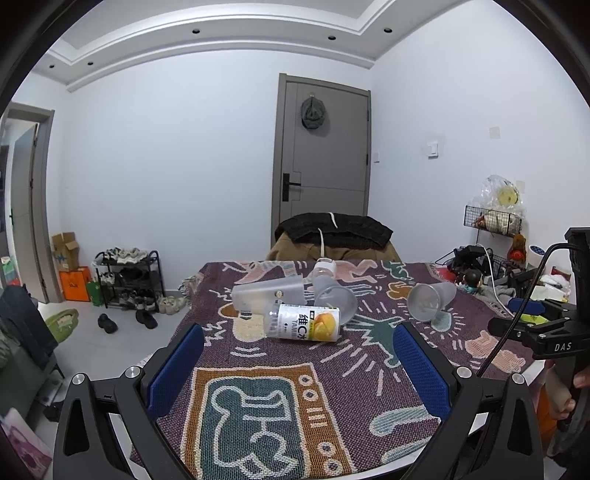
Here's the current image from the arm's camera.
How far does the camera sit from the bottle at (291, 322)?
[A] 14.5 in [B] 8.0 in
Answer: [A] 14.5 in
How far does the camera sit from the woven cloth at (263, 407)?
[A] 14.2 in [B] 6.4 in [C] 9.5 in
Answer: [C] 9.5 in
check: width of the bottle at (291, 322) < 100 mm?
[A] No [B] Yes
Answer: [B] Yes
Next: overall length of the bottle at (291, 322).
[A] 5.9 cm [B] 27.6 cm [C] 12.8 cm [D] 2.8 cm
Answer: [C] 12.8 cm
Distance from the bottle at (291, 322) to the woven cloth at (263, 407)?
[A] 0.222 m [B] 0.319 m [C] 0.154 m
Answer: [C] 0.154 m
